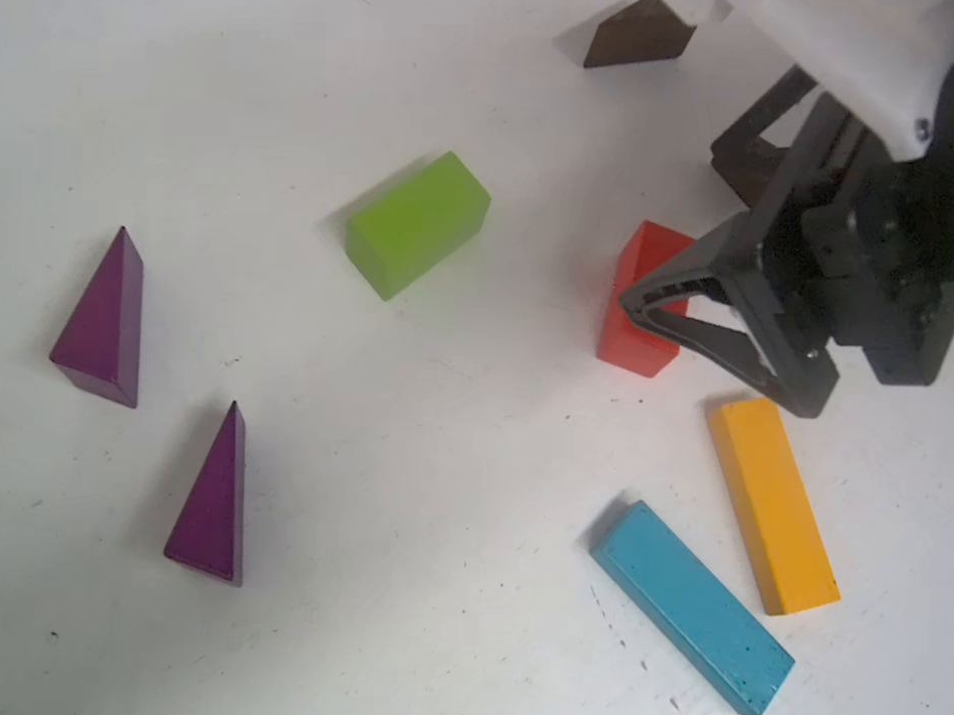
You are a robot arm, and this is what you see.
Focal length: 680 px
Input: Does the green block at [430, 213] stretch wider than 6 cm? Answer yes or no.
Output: No
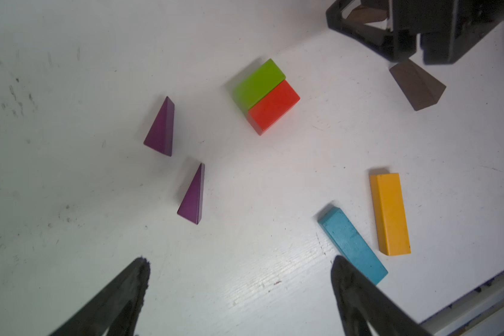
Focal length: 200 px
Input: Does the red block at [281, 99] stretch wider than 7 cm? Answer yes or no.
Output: No
